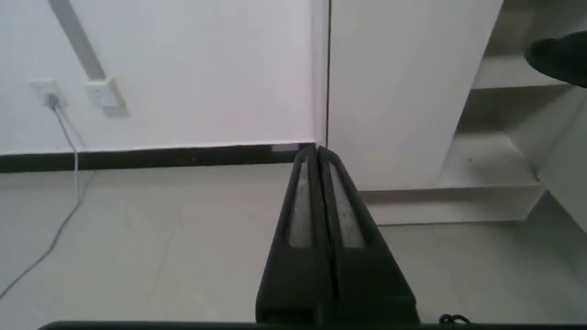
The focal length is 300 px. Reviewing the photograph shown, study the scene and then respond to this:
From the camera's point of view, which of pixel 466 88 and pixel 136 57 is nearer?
pixel 466 88

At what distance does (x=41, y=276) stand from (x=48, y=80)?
54.2 centimetres

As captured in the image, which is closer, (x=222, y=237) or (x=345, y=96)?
(x=345, y=96)

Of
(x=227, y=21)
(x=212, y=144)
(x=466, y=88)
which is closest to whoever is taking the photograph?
(x=466, y=88)

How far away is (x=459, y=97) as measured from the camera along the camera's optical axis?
1.851ft

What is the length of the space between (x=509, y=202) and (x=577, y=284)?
0.235 m

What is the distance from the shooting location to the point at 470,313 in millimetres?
651

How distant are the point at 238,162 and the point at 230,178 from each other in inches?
2.71

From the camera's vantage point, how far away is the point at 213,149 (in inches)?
38.60

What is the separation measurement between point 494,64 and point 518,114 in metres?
0.192

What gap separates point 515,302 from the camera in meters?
0.670

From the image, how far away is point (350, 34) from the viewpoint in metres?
0.485

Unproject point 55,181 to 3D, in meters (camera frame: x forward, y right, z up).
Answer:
(1.008, -0.804, -0.039)

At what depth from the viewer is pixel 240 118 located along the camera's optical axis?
91.7 centimetres

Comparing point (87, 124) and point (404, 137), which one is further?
point (87, 124)

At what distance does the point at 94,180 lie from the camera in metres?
0.993

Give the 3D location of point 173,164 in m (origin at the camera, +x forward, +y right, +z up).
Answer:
(1.008, -0.396, 0.017)

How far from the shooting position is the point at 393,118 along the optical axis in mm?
594

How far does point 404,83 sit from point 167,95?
2.169 ft

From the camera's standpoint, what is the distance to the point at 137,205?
91.0 cm

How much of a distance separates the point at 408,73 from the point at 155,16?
2.062ft

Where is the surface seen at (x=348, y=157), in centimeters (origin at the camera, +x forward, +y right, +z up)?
(65.2, 12.7, 2.7)

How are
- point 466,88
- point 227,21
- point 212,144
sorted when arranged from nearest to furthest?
1. point 466,88
2. point 227,21
3. point 212,144
